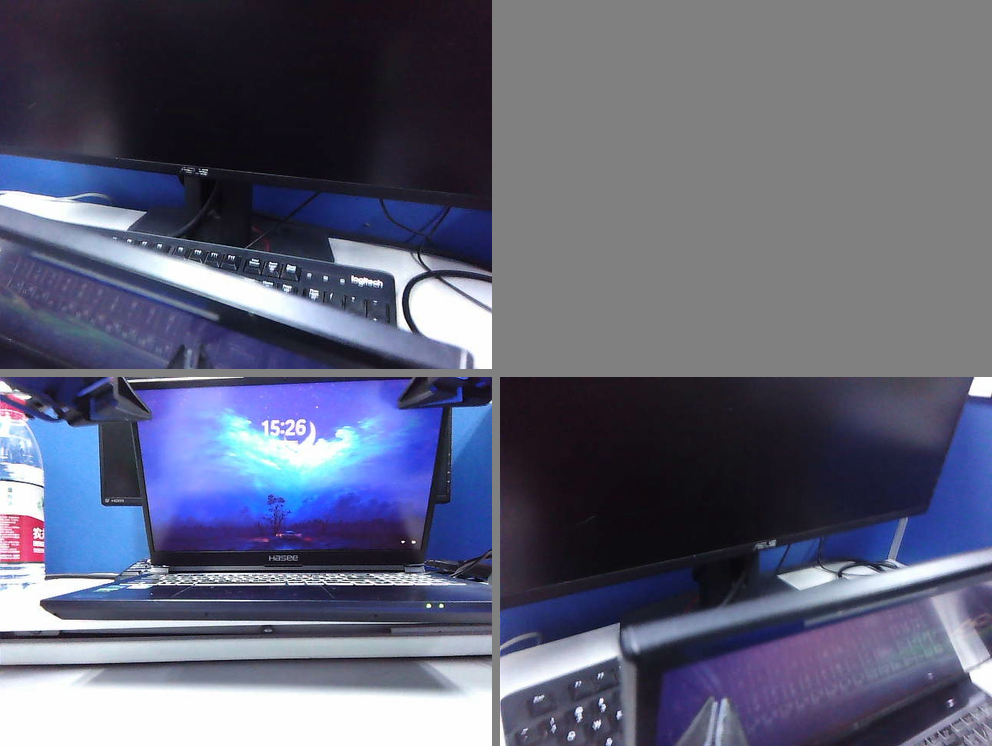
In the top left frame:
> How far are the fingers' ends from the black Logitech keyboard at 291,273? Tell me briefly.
Estimated at 12.0 in.
